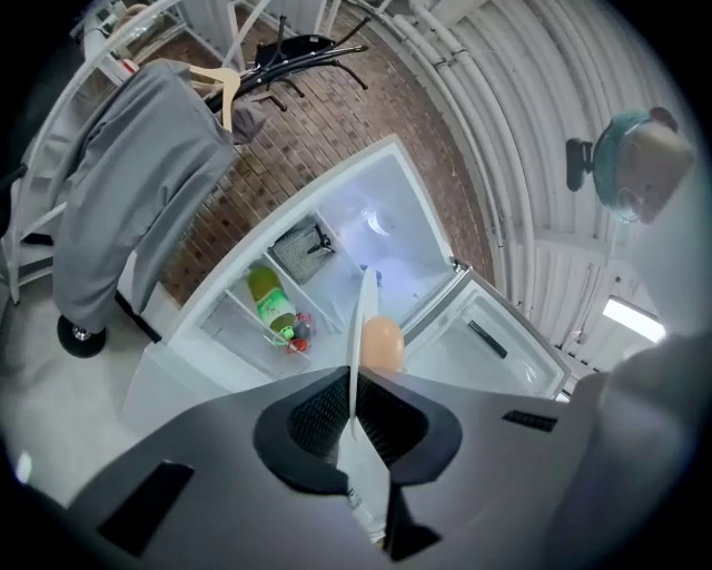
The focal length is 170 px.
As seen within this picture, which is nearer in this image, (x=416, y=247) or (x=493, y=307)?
(x=493, y=307)

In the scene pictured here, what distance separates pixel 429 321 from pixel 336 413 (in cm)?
43.8

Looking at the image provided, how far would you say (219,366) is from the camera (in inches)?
16.86

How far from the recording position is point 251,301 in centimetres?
55.5

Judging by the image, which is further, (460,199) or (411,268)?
(460,199)

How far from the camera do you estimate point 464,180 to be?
44.47 inches

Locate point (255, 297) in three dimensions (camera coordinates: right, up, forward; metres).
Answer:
(-0.363, -0.045, 0.563)

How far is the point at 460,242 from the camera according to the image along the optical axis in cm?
130.2

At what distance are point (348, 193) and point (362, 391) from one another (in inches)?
25.20

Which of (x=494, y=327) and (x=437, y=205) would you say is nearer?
(x=494, y=327)

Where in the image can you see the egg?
(383, 343)

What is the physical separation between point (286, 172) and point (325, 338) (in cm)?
84.9

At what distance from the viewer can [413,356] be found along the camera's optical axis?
431mm

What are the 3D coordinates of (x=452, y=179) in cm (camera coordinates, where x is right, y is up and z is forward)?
(77.0, 83.4, 108.3)

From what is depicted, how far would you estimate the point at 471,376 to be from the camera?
34.8 cm

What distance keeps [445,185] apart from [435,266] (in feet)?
3.06

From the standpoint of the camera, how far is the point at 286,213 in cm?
32.8

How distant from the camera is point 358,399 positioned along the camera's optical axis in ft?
0.32

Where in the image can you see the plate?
[359,323]
